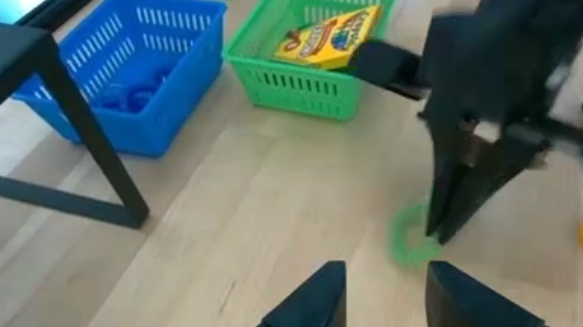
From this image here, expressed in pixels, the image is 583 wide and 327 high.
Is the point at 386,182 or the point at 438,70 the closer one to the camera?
the point at 438,70

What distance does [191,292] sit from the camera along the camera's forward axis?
0.32 meters

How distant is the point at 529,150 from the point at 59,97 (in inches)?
9.62

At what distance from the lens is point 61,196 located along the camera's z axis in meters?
0.39

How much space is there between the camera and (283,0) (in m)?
0.47

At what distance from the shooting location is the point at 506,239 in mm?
317

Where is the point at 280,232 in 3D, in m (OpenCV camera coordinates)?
(-0.007, 0.048, 0.341)

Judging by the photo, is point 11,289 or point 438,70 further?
point 11,289

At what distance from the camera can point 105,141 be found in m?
0.30

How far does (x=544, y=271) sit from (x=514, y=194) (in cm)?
6.5

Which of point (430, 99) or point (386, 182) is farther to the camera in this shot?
point (386, 182)

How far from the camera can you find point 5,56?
0.24 m

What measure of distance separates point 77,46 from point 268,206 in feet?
0.72

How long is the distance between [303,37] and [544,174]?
24.1 centimetres

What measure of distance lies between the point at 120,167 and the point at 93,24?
0.621ft

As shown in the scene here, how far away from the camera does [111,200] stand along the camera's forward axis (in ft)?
1.24

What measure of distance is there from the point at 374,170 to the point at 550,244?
0.14 metres

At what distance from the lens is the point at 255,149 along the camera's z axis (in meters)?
0.40

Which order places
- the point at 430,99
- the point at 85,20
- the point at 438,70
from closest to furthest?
1. the point at 438,70
2. the point at 430,99
3. the point at 85,20

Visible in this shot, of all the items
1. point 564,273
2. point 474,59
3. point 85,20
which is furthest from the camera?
point 85,20

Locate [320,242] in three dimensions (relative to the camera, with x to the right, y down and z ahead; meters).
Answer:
(0.020, 0.055, 0.332)

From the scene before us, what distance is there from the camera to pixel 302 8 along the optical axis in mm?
496

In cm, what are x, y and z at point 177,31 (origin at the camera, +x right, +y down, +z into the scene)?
(-10.3, -12.1, 47.2)
